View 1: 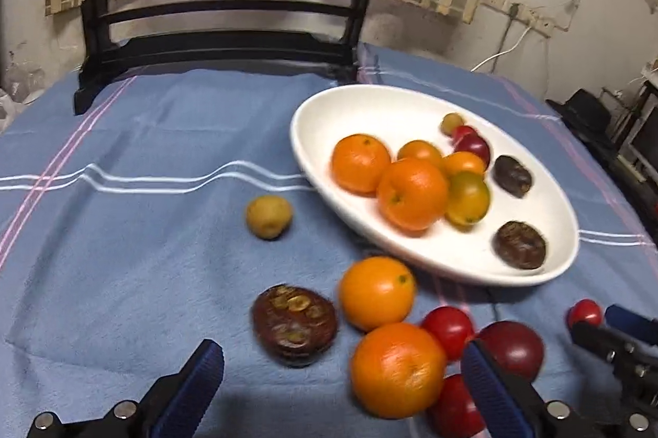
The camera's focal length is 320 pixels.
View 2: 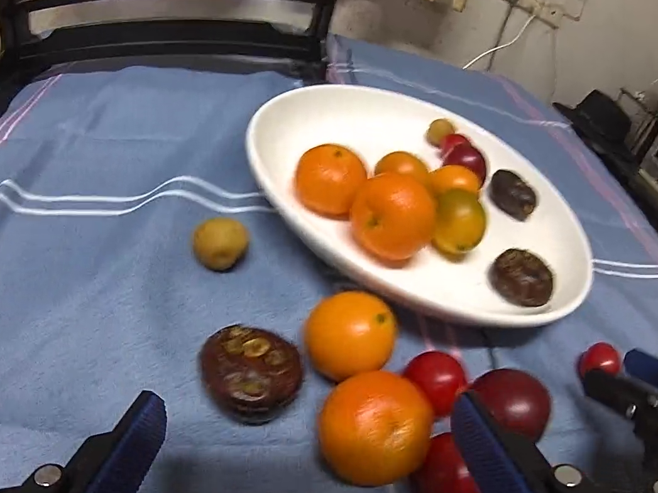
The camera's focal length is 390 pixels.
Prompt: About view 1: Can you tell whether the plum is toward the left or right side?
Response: right

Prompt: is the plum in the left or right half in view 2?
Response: right

